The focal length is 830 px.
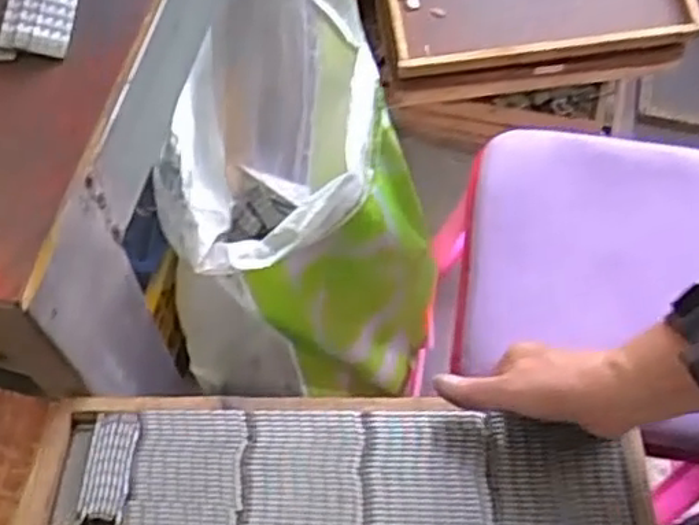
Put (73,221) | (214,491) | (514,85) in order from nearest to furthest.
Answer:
(73,221) → (214,491) → (514,85)

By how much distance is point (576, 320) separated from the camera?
0.783m

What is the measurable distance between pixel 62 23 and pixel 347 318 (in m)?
0.618

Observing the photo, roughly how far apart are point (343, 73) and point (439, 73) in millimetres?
298

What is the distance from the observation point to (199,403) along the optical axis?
589 millimetres

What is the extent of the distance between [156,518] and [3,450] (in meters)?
0.174

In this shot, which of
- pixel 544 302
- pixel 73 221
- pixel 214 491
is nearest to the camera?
pixel 73 221

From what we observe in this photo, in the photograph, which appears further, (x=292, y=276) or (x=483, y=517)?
(x=292, y=276)

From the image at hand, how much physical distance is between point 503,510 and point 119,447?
259mm

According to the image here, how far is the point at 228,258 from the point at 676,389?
1.195ft

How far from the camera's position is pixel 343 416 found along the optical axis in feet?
1.893

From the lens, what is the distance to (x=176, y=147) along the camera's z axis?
28.43 inches

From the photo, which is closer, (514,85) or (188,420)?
(188,420)

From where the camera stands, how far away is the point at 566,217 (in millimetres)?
792

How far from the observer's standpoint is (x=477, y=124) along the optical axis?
1.335m

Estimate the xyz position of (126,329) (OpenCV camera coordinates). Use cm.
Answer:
(-17.4, 5.2, 63.5)

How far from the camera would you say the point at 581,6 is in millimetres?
1309

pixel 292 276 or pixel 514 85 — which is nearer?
pixel 292 276

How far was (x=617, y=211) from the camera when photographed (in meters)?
0.800

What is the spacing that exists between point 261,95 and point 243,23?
0.113 meters

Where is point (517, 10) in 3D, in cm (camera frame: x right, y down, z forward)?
(24.9, -38.0, 129.7)

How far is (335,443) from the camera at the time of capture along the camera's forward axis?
1.857 ft

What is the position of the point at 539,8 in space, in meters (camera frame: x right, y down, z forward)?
(0.282, -0.382, 1.299)
